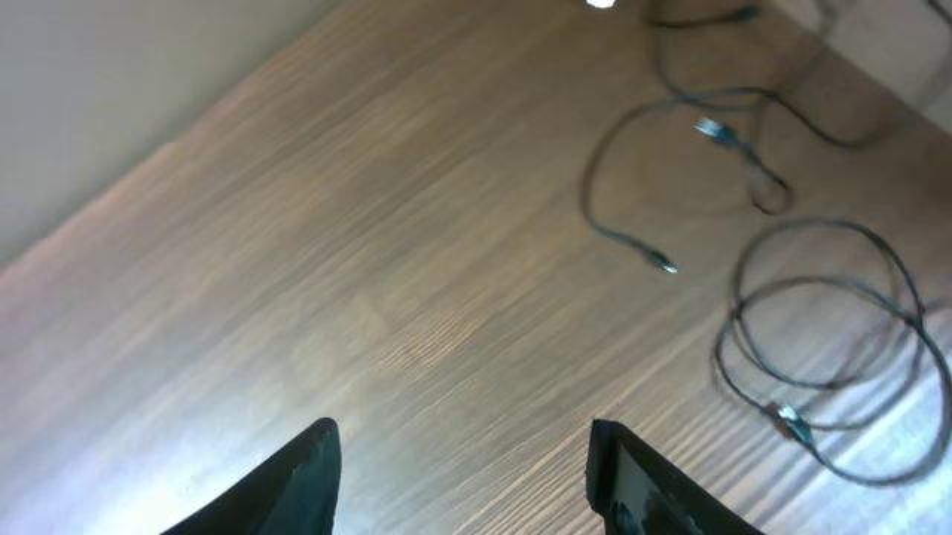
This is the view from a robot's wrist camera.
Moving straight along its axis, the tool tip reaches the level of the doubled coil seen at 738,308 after 11 inches.
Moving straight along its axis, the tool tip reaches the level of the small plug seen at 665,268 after 13 inches.
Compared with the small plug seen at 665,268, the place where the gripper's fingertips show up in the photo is lower.
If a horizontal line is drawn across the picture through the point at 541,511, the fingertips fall above it.
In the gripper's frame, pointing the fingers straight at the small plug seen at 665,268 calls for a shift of 7 inches right and 4 inches down.
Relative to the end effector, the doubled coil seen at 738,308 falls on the right.
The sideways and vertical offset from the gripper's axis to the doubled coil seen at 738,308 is 9 inches right and 5 inches down.
